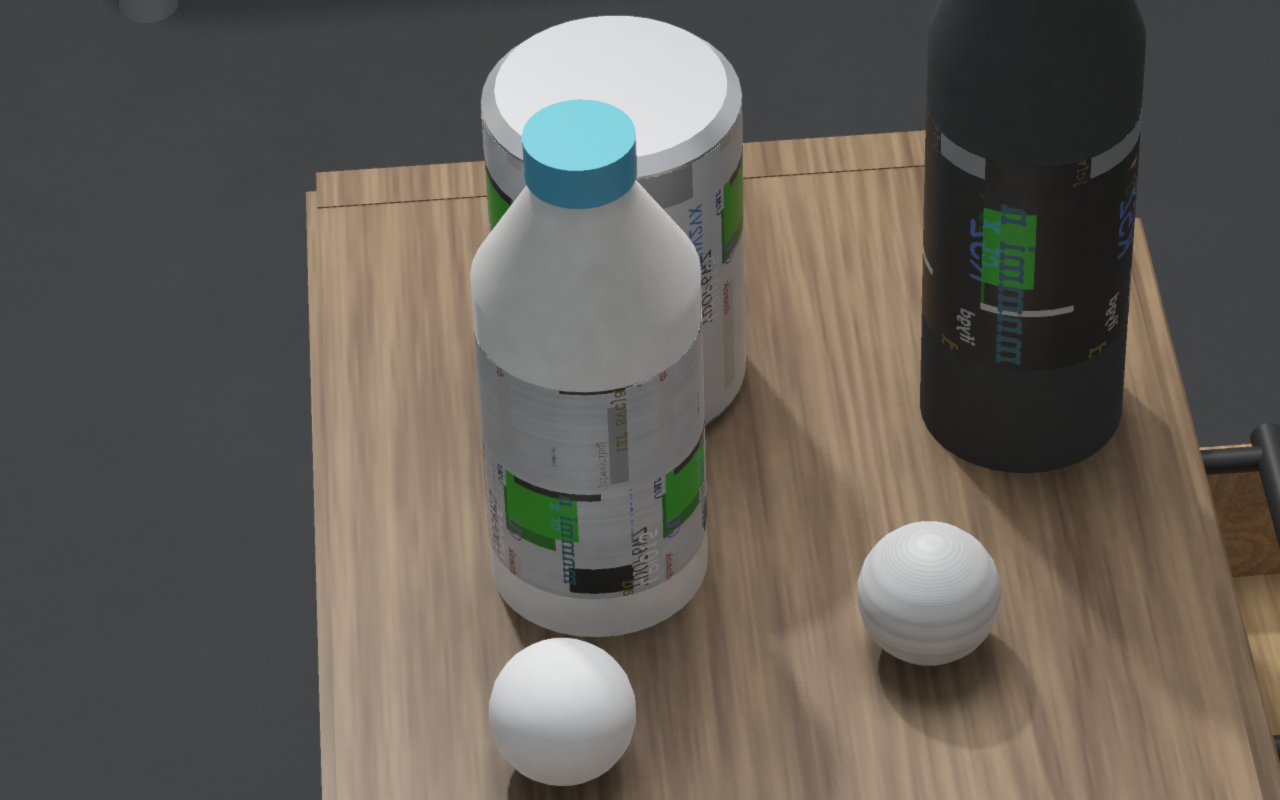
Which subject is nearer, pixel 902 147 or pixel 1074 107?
pixel 1074 107

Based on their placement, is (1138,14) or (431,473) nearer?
(1138,14)

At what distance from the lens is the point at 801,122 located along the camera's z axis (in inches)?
77.37

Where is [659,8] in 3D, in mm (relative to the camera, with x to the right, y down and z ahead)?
(9, -187, 2033)

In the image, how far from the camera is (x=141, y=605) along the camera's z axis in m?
1.742

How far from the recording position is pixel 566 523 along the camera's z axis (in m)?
1.168

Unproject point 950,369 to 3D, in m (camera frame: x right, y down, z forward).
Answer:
(0.090, -0.009, 1.227)

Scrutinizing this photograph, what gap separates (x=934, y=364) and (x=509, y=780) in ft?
0.603

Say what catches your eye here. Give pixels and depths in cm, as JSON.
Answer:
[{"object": "ball", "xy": [929, 593], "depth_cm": 115.7}]

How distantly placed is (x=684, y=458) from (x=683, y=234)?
0.064m

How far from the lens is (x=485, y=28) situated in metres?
2.025

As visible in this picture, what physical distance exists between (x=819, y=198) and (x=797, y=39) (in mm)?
684

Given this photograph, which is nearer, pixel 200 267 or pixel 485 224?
pixel 485 224

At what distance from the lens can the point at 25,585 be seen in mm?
1753

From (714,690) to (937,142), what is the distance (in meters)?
0.164

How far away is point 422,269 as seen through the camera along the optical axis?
131.7cm

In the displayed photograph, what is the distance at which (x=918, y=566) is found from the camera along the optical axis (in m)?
1.159

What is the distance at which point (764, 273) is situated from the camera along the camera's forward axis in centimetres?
131.1
